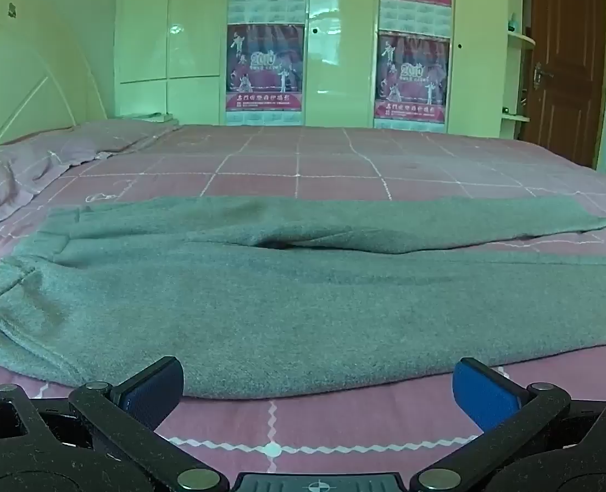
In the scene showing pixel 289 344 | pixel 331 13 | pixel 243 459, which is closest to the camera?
pixel 243 459

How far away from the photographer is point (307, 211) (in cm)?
53.6

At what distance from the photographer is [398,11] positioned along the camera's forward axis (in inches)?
68.23

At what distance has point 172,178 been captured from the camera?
27.45 inches

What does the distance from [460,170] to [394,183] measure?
214mm

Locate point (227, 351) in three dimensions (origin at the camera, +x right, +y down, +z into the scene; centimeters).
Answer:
(-4.6, 6.4, 24.5)

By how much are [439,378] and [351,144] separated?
2.906 feet

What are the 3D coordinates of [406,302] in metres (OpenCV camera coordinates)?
(0.080, 0.043, 0.311)

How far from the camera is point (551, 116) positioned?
2289mm

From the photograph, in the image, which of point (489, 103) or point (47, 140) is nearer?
point (47, 140)

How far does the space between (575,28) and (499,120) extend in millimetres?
1116

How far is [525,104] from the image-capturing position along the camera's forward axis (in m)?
2.25

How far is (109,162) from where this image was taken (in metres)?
0.81

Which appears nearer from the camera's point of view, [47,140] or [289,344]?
[289,344]

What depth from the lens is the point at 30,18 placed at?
0.97 metres

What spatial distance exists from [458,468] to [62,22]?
170.0 cm

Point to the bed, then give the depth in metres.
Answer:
[320,157], 0.839 metres

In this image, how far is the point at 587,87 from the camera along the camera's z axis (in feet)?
7.25
